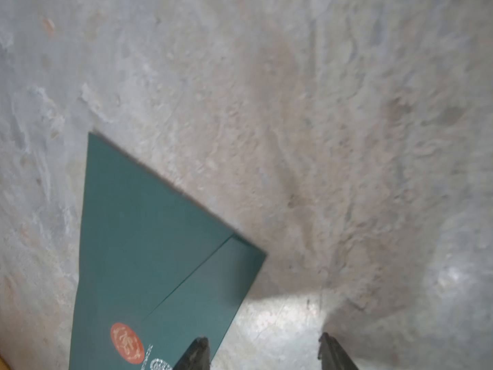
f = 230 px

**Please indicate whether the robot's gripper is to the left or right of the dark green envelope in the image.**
right

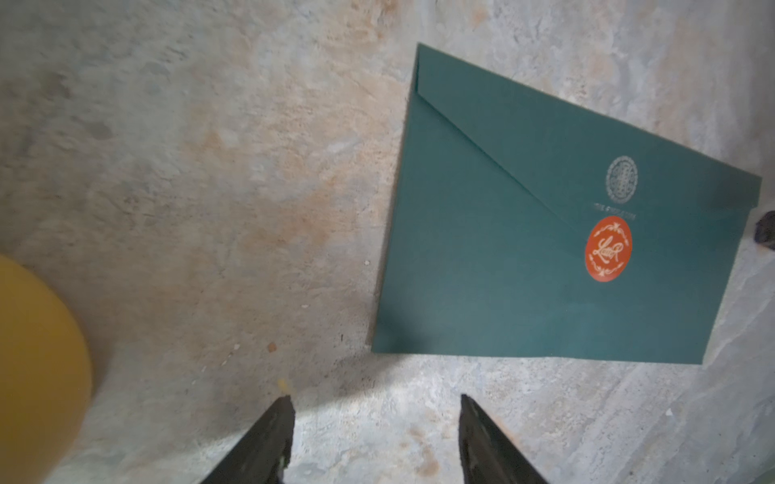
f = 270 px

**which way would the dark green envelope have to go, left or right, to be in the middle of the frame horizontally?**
left

